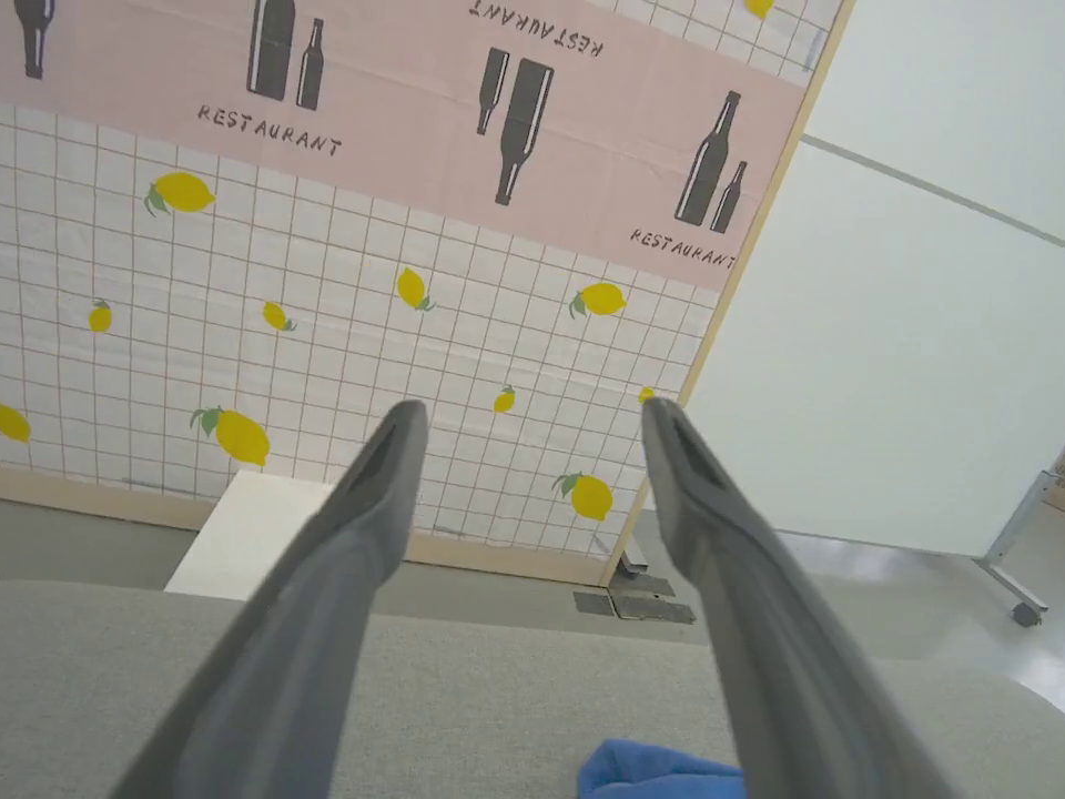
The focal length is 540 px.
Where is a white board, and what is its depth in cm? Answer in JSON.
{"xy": [924, 340], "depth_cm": 113.8}
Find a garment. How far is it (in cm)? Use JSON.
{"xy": [632, 769], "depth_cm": 32.2}
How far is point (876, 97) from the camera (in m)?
0.927
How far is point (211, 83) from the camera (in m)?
0.655
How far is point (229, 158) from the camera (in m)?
0.690
